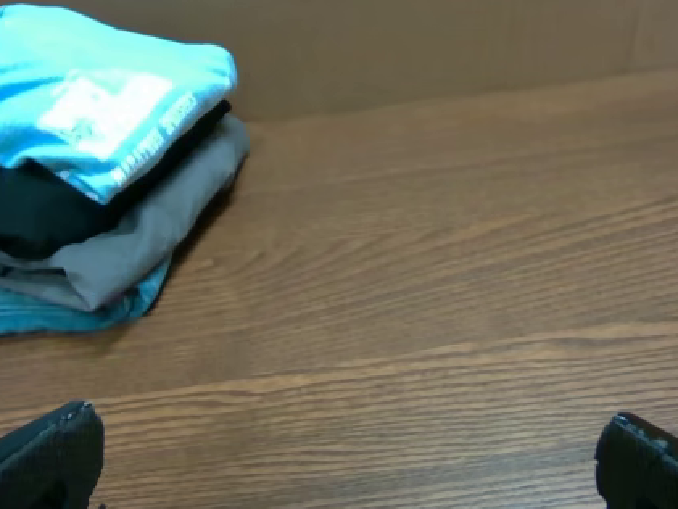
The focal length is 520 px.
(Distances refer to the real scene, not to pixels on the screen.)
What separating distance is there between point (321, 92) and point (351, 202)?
0.20 m

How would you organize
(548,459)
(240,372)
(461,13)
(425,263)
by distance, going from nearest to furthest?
(548,459) → (240,372) → (425,263) → (461,13)

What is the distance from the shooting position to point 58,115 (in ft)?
1.09

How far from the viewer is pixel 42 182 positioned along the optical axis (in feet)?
1.08

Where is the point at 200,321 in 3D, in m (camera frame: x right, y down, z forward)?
(-0.092, 0.044, 0.351)

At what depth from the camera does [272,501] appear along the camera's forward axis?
249mm

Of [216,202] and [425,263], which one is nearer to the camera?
[425,263]

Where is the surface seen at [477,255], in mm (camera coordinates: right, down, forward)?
(99, 1, 372)

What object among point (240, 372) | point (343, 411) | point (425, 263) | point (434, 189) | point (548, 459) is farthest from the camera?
point (434, 189)

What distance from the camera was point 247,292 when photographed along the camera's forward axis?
14.55 inches

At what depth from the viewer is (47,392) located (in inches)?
12.56

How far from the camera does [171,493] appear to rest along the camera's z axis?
0.26 metres

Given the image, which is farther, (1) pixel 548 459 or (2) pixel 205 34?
(2) pixel 205 34

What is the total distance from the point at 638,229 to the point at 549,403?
0.18 m

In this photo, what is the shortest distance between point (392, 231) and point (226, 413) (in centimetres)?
18.7

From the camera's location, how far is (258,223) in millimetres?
437

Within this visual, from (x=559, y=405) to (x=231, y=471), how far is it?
0.563 feet

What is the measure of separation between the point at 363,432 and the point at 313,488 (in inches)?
1.49

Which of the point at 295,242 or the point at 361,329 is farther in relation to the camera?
the point at 295,242

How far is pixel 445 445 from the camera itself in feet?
0.85

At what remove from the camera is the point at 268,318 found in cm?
34.6

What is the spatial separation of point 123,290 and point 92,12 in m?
0.34

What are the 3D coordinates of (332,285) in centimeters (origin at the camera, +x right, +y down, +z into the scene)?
(-0.4, 2.2, 36.4)
